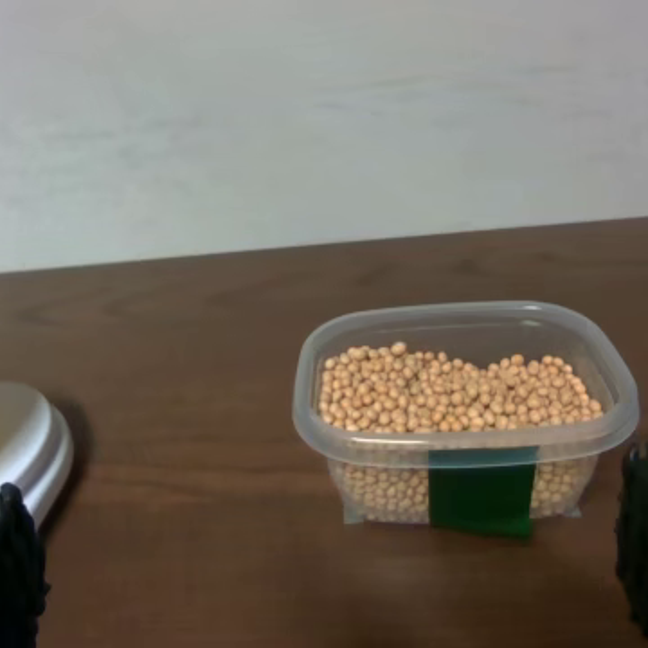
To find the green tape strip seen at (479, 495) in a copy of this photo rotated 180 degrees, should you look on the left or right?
left
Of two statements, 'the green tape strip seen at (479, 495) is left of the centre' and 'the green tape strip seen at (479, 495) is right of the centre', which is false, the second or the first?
the first
